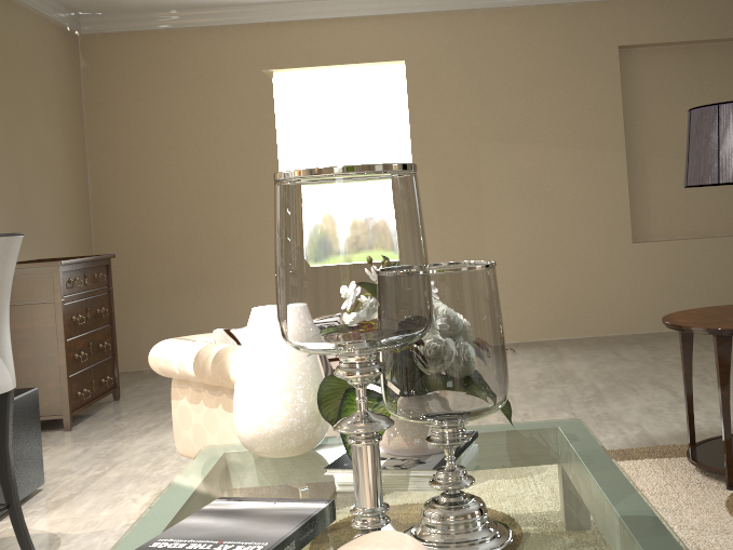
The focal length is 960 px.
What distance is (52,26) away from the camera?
19.6 ft

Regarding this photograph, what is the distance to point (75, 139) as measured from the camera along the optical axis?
627cm

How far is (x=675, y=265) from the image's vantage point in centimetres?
634

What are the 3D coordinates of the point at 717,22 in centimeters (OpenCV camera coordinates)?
(236, -170, 622)

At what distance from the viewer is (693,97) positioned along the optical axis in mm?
6398

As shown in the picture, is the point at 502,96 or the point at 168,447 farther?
the point at 502,96

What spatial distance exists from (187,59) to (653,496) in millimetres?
4590

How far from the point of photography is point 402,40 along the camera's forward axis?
6326 mm

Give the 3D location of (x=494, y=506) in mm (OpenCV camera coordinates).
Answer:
(823, 1470, 6172)

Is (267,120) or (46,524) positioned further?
(267,120)

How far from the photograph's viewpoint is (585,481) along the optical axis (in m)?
5.57

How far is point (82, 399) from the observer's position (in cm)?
491

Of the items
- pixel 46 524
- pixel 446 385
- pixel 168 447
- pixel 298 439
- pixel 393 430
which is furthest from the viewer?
pixel 168 447

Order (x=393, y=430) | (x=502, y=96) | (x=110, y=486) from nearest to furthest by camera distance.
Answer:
(x=393, y=430) < (x=110, y=486) < (x=502, y=96)

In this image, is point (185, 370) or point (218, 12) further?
point (218, 12)

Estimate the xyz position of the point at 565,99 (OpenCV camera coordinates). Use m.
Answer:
(1.33, -1.17, 6.30)

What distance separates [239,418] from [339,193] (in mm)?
1195

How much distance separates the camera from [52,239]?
580 cm

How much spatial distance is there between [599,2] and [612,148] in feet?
3.23

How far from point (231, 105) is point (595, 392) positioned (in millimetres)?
3210

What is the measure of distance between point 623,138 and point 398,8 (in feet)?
5.72

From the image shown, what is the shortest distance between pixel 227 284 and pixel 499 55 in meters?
2.38

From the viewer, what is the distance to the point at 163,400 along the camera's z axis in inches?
210
